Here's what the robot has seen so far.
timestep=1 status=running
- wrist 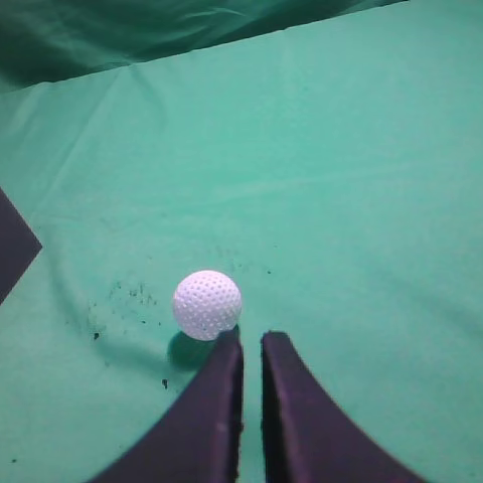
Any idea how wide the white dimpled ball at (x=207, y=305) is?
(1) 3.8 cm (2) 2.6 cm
(1)

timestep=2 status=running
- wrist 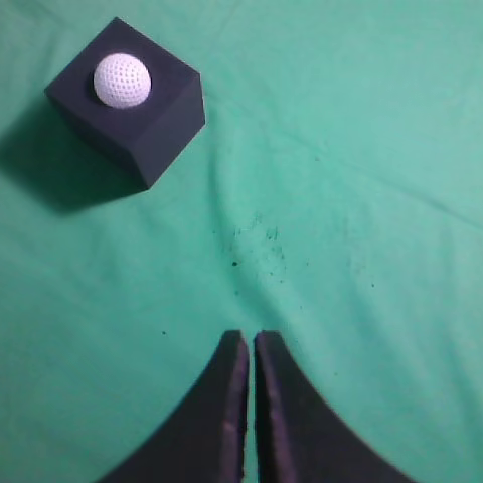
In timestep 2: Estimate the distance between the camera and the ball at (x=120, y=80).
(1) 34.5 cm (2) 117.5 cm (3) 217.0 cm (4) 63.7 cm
(1)

